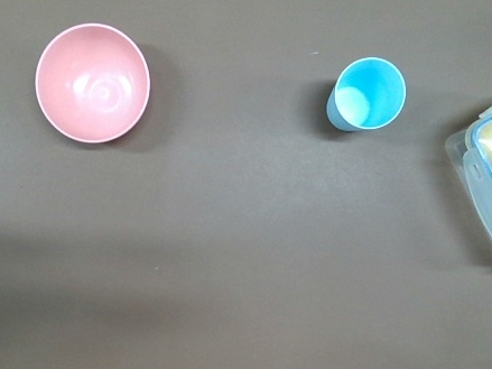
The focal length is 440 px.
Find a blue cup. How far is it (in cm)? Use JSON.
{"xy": [368, 98], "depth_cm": 52.8}
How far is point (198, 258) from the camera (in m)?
0.564
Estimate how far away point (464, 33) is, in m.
0.524
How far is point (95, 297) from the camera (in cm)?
57.4
